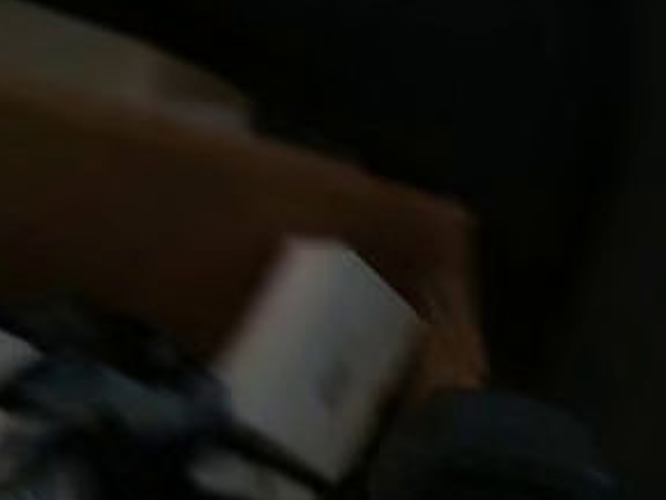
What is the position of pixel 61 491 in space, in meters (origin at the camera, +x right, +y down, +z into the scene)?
(-0.109, 0.098, 0.375)

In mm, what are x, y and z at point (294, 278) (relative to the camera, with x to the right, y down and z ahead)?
(-18, 15, 453)

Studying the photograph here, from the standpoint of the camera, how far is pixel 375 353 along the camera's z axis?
0.452 m

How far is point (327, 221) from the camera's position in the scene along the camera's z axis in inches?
18.47

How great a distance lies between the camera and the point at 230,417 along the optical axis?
1.371 feet

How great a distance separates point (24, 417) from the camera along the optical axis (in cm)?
37.9

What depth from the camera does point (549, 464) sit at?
7.4 centimetres

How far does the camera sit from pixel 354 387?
0.443 m

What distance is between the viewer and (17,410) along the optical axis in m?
0.386

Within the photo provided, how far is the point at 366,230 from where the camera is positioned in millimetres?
470

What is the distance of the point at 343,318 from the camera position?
0.441 meters

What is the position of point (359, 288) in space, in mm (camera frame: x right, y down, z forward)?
(13, 19, 448)
